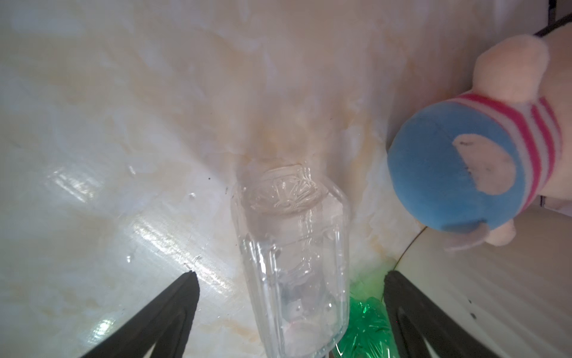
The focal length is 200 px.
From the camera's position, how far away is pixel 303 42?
11.9 cm

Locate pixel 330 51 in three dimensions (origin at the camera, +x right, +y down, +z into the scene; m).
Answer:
(0.026, -0.070, 0.125)

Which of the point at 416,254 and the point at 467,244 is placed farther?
the point at 416,254

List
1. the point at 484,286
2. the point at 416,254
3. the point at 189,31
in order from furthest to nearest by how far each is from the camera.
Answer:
1. the point at 416,254
2. the point at 484,286
3. the point at 189,31

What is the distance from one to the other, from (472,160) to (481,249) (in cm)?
11.7

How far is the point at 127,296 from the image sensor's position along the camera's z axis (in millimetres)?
138

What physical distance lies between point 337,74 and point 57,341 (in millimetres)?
249

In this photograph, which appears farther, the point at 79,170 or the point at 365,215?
the point at 365,215

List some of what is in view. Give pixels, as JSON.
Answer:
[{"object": "clear bottle", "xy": [291, 236]}]

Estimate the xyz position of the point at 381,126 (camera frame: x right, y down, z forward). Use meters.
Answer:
(0.071, -0.031, 0.154)

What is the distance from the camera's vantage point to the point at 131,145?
0.359 feet

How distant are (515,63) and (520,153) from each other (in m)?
0.043

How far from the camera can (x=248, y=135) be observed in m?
0.127

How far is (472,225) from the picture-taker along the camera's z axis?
11.3 centimetres

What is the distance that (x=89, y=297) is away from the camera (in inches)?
5.12

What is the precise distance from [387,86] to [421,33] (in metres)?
0.038

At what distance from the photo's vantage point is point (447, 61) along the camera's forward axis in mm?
150

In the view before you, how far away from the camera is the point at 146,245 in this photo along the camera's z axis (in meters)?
0.130
